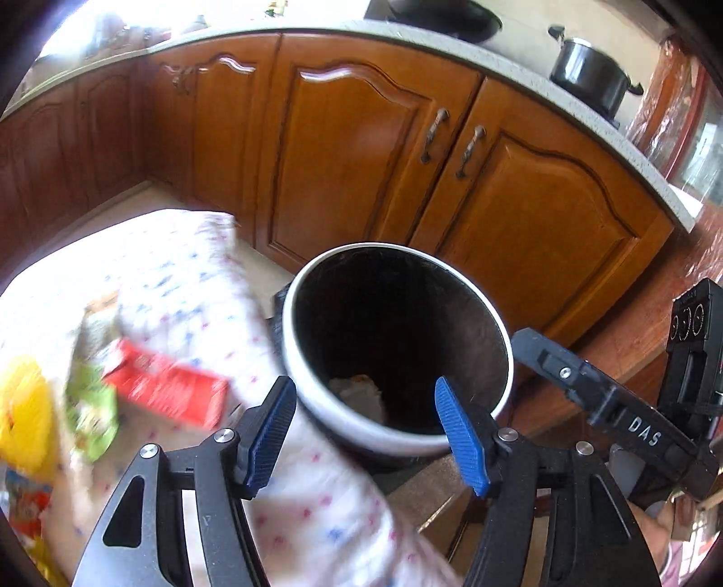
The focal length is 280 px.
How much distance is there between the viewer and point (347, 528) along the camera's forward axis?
0.12 metres

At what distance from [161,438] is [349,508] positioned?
0.12 meters

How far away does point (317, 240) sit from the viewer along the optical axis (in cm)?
65.3

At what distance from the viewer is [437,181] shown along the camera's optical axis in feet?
1.42

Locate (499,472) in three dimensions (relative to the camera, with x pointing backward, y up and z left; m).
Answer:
(-0.060, -0.048, -0.037)

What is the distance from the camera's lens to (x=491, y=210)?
409 mm

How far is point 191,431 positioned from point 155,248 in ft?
0.62

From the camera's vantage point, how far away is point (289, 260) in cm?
75.3

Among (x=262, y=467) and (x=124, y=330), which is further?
(x=124, y=330)

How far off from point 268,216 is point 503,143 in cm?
59.1

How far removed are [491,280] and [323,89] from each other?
479mm

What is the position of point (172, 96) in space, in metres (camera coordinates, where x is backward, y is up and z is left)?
(-0.637, 0.728, 0.684)

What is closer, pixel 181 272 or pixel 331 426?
pixel 331 426

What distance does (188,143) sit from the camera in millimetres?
723

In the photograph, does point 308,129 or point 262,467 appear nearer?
point 262,467

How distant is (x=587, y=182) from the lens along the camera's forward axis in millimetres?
293

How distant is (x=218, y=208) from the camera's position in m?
0.81

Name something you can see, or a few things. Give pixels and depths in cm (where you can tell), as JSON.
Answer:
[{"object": "spotted white cloth", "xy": [190, 280], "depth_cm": 21.5}, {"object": "round white-rimmed black waste bin", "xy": [398, 343]}]
